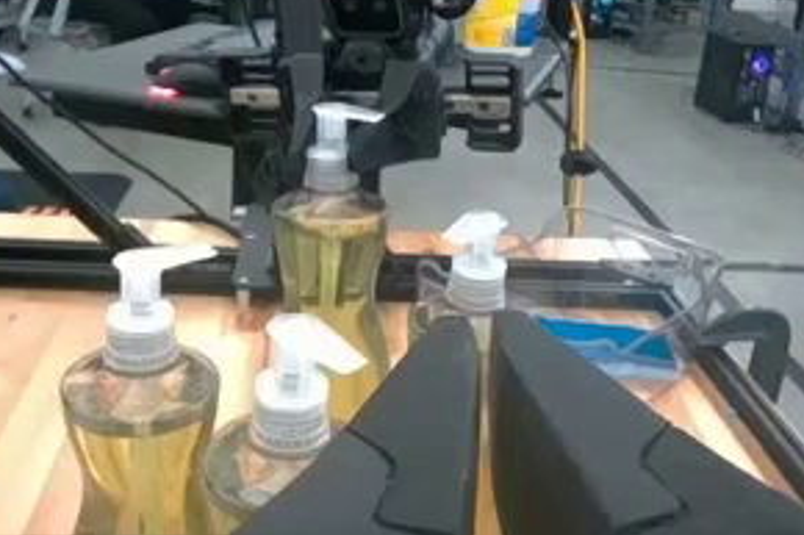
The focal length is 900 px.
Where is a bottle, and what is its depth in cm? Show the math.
Position in the image: (140, 389)
Opposite edges: (62, 392), (217, 392)
Apparent size = 217 - 62 = 155 px
Real size ≈ 6.0 cm
Distance from the camera = focal length · real size / apparent size = 900 · 6.0 / 155 = 34.8 cm
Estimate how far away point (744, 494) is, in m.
0.064
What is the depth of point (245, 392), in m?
0.715
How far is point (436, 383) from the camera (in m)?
0.083
